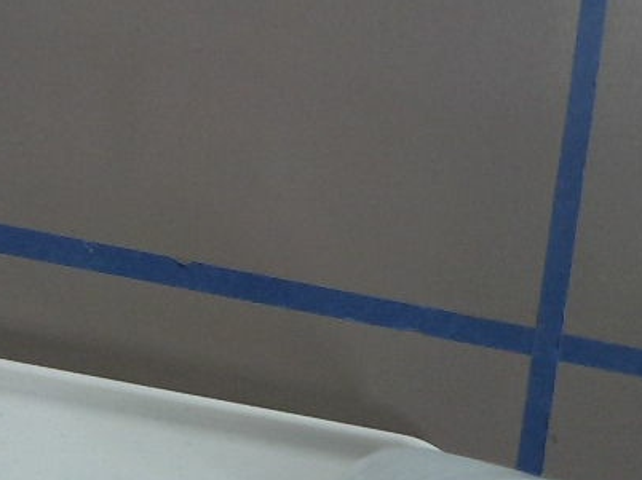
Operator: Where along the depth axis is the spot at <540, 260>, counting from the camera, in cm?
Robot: Its depth is about 27.4 centimetres.
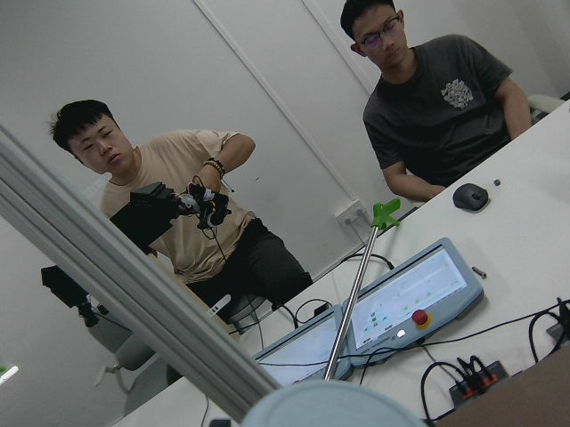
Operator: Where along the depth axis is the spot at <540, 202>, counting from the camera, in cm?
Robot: Its depth is about 86.8 centimetres.
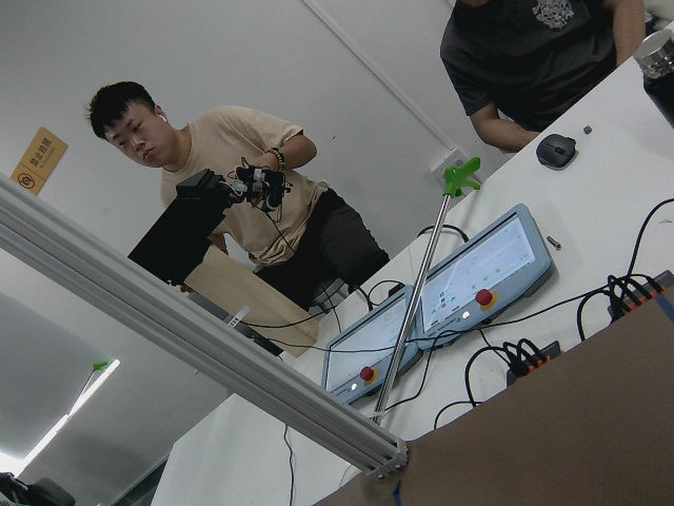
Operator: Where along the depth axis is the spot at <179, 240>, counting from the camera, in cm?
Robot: Its depth is about 123.7 centimetres.
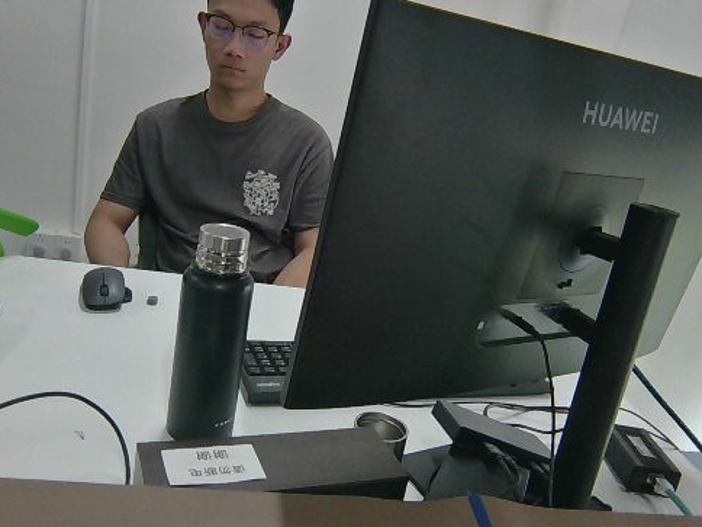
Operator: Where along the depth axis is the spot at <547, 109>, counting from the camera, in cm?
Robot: Its depth is about 53.1 centimetres.
